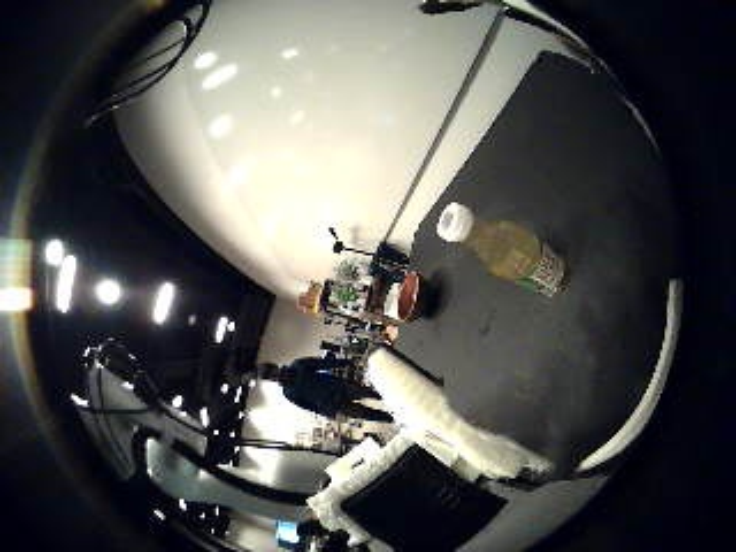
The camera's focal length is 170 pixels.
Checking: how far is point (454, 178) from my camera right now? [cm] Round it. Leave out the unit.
71

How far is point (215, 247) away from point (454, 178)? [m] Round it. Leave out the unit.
3.63

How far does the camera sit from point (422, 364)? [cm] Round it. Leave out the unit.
55

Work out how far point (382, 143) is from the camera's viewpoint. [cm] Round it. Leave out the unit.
65

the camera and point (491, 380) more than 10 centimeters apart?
Yes

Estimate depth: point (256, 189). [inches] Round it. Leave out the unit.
42

